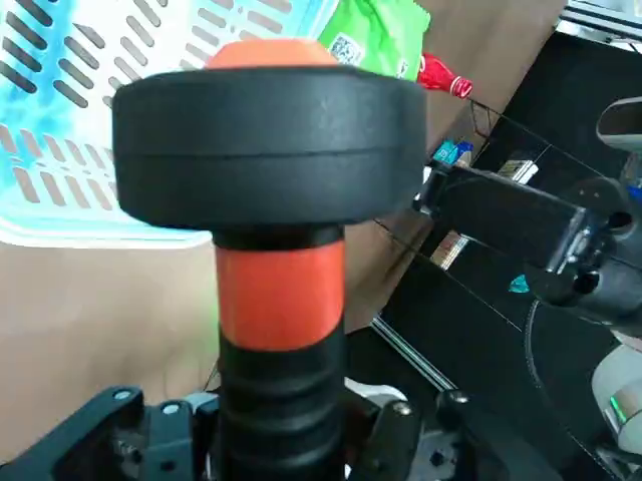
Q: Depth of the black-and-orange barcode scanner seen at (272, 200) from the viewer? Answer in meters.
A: About 0.071 m
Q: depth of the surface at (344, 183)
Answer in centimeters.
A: About 7.4 cm
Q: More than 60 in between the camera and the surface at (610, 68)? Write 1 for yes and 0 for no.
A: 0
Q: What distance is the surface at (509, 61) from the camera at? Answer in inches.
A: About 39.9 in
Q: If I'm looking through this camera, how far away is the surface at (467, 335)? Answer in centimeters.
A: About 127.6 cm
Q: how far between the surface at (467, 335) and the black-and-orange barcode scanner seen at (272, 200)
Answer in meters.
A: About 1.334 m
